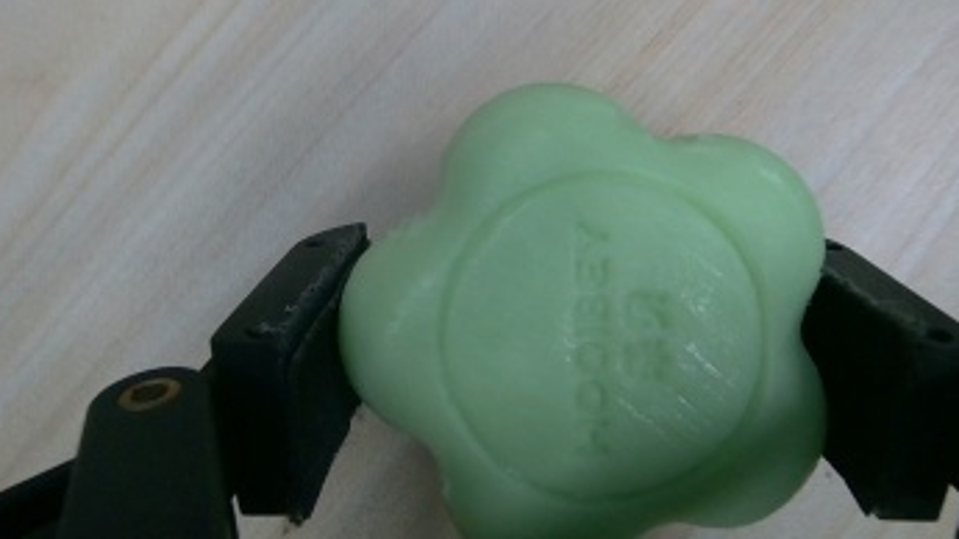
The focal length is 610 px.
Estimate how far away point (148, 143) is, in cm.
12.1
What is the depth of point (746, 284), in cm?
7.1
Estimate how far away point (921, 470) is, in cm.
6.9
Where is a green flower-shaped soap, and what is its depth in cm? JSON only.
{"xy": [571, 318], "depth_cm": 6.9}
